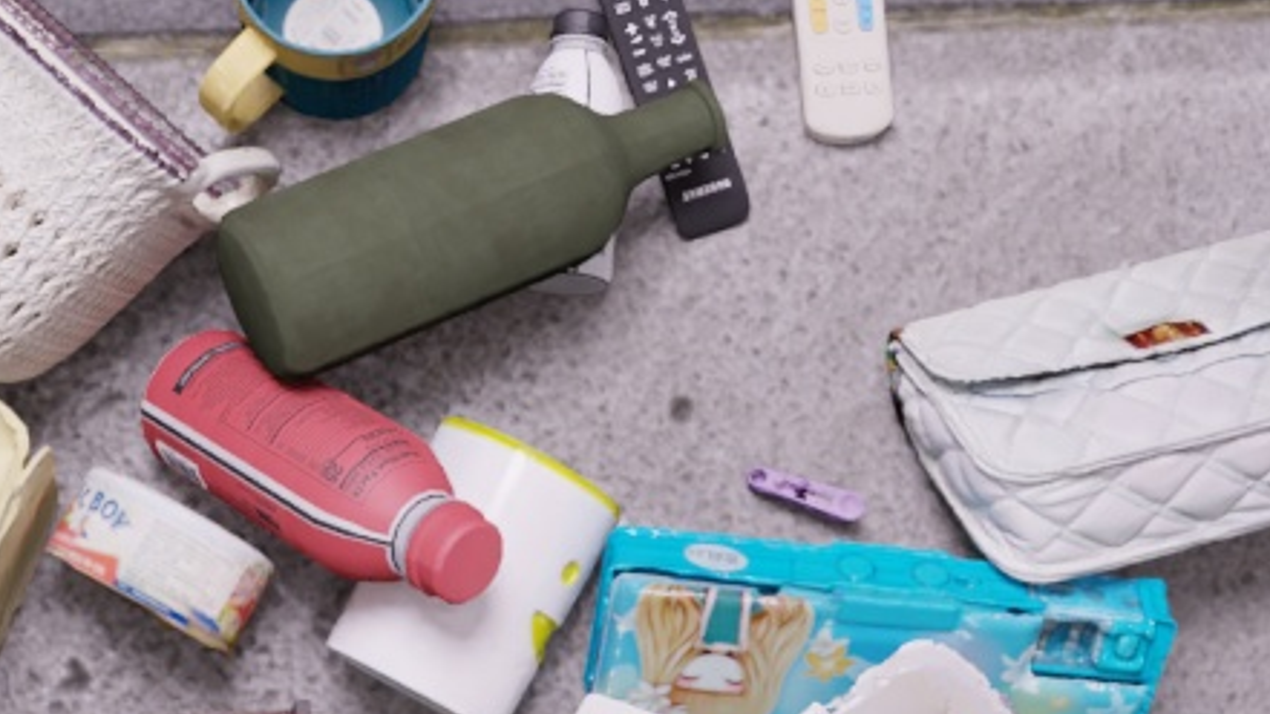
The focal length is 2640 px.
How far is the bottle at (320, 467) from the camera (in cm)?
102.8
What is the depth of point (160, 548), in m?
1.035
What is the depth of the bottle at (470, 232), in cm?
103.7
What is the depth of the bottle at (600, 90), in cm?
110.4
